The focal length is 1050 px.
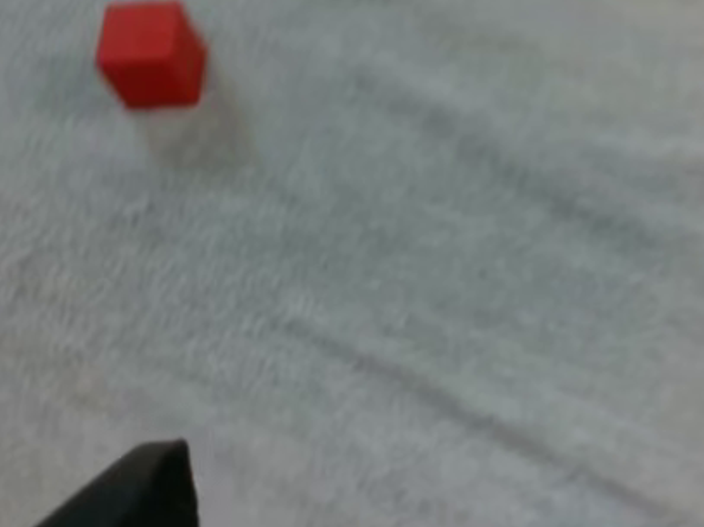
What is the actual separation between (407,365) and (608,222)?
0.377 ft

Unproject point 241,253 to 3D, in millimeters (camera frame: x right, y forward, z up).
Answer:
(-53, 515, 5)

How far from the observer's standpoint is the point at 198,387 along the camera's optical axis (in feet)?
1.592

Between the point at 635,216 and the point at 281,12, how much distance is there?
9.08 inches

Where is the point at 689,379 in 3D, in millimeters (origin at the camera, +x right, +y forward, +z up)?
(143, 438, -49)

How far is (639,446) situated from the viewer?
429 millimetres

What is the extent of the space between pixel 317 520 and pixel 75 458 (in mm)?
116

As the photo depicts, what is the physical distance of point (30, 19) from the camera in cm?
62.0

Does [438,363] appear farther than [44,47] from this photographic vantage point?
No

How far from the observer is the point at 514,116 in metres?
0.521

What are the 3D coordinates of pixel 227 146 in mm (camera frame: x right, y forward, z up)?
(-63, 548, 60)

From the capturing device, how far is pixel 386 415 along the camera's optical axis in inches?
18.10

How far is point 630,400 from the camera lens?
43.9cm

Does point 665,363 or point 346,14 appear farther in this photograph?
point 346,14

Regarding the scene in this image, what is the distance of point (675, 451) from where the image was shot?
425 mm

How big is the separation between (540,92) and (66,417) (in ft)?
0.900

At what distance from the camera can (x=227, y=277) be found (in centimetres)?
51.0

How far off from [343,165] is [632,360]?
17.4 centimetres

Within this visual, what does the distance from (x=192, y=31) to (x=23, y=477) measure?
0.793ft

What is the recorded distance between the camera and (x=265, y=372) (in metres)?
0.482

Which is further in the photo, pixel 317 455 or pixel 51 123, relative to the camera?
pixel 51 123
